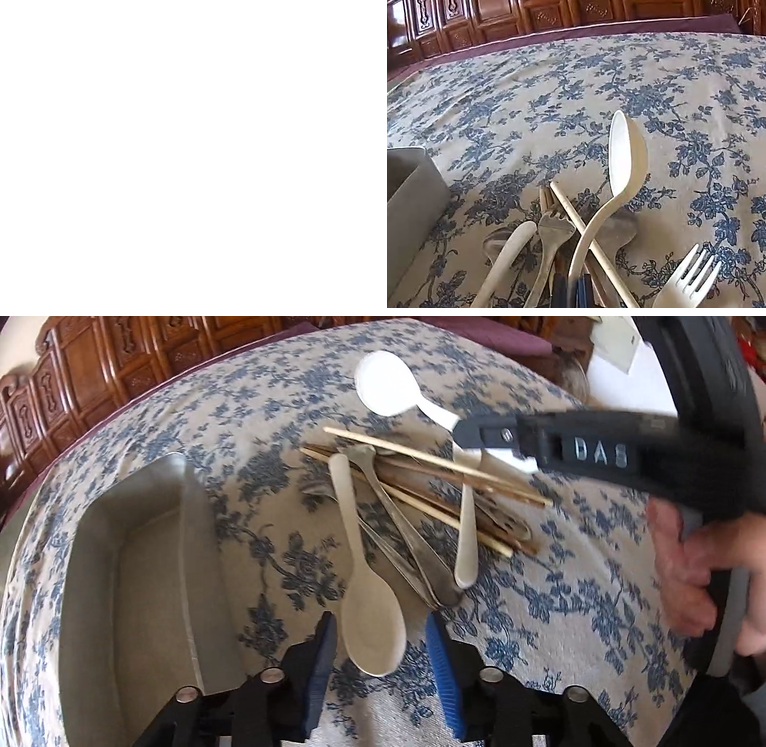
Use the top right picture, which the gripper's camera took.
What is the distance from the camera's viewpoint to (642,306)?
0.164 m

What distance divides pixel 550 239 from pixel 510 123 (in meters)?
0.213

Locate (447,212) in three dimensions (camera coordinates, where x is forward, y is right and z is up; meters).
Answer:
(0.271, -0.119, -0.051)

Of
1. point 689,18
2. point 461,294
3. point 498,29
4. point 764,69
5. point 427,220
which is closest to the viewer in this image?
point 461,294

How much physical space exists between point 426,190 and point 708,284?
0.752 feet

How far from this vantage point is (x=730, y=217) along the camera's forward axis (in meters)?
0.200

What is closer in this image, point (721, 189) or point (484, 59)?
point (721, 189)

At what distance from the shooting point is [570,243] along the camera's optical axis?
0.203 m

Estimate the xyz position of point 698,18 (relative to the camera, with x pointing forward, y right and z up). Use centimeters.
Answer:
(101.0, 43.3, 50.4)

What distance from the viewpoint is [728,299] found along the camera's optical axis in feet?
0.501

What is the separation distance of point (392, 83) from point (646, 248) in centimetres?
88.2

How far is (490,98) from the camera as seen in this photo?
0.468 metres

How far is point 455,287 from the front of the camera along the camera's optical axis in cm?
20.1

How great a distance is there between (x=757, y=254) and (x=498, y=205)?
205mm

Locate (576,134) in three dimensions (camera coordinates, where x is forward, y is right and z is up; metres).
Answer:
(0.325, 0.001, 0.020)

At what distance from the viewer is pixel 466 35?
4.733 feet

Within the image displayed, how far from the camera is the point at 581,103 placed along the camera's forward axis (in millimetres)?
383

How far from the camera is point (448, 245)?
9.27 inches

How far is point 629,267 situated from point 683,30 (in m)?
0.939

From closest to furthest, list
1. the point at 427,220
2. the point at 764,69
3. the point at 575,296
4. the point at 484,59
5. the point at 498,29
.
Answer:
the point at 575,296, the point at 427,220, the point at 764,69, the point at 484,59, the point at 498,29

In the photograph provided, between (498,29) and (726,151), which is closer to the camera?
(726,151)

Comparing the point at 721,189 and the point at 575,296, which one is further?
the point at 721,189

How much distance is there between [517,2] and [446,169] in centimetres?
118.7
